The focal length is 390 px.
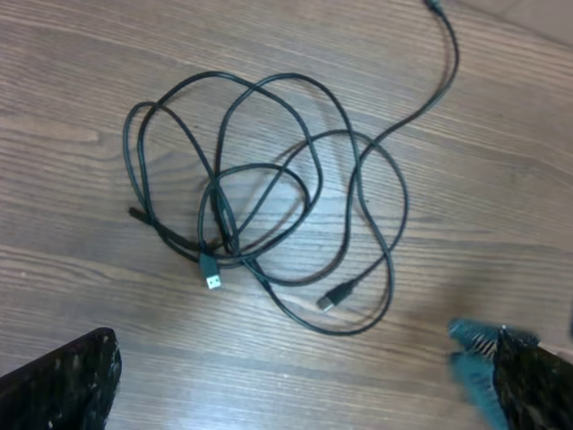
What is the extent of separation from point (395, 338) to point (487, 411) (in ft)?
0.554

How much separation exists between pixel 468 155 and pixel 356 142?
0.463ft

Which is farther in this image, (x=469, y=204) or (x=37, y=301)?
(x=469, y=204)

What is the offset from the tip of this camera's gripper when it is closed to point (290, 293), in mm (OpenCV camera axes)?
(0, 49, 320)

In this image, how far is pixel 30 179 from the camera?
376 millimetres

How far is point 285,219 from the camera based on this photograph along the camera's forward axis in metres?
0.413

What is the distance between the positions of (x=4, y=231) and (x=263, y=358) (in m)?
0.275

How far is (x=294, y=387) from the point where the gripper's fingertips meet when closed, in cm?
35.5

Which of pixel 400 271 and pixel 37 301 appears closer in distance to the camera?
pixel 37 301

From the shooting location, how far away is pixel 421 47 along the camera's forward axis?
0.436 meters

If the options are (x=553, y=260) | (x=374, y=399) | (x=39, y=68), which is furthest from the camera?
(x=553, y=260)

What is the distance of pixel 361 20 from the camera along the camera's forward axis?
16.69 inches

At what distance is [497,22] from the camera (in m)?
0.450

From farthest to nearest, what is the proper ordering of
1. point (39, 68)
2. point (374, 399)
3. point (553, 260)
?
point (553, 260), point (374, 399), point (39, 68)

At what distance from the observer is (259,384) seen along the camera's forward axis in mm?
410

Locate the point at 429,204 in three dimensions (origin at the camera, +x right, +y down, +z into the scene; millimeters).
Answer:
(166, -12, 439)

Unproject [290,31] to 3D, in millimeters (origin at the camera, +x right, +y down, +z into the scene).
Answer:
(5, -195, 412)

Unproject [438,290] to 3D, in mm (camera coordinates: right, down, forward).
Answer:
(178, 89, 442)

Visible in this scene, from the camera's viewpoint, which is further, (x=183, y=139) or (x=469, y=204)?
(x=469, y=204)

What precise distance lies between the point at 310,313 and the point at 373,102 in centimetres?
24.3

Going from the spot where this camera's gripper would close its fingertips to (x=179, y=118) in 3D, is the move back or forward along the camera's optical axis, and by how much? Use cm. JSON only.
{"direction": "forward", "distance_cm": 26.2}

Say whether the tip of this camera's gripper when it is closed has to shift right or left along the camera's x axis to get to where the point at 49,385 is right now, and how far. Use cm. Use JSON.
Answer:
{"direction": "left", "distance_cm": 4.8}

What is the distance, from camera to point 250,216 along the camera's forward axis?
40.6 cm

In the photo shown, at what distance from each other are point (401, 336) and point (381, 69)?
0.993 ft

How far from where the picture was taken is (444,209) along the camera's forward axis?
0.442 meters

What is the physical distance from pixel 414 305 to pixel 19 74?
0.463 meters

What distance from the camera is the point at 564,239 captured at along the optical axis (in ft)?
1.537
